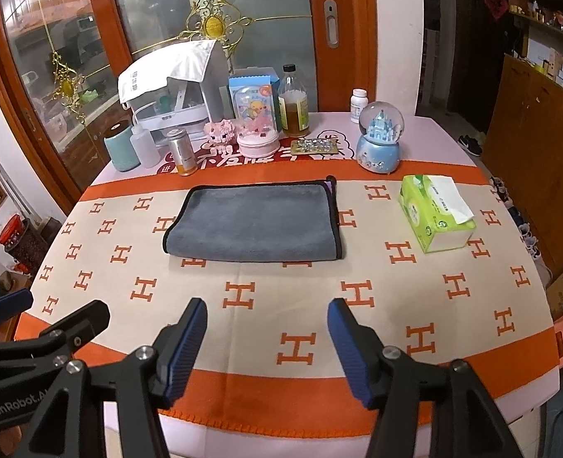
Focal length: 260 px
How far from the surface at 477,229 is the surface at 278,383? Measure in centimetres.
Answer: 46.0
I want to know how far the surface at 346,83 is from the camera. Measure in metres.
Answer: 0.706
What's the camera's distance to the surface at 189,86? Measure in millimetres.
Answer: 581
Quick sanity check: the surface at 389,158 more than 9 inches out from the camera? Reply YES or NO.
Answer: YES
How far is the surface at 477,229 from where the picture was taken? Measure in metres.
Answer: 0.400
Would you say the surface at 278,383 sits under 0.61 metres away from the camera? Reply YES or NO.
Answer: YES
